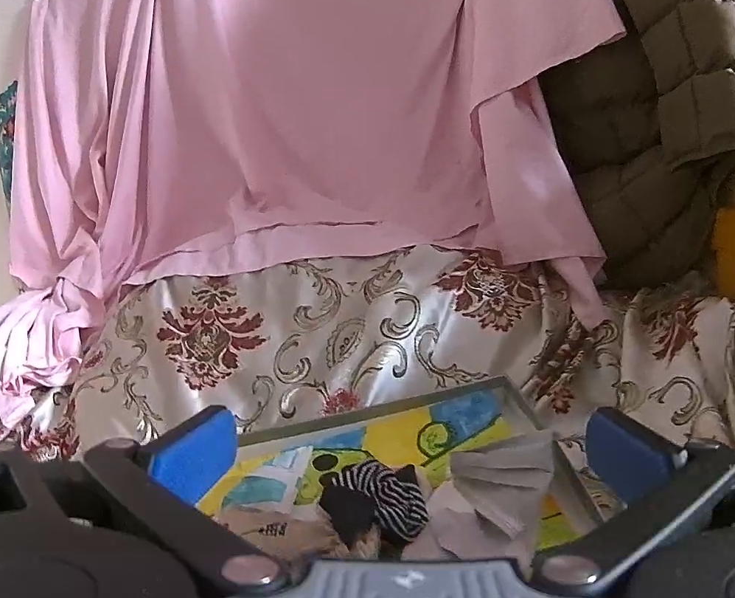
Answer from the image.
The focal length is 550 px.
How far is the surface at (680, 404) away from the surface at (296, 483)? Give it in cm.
34.3 centimetres
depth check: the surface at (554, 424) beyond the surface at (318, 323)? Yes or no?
no
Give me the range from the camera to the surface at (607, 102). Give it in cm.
65.3 centimetres
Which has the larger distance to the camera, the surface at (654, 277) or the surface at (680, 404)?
the surface at (654, 277)
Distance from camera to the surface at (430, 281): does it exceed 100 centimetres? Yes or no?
no
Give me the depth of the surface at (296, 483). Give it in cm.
44.6 centimetres
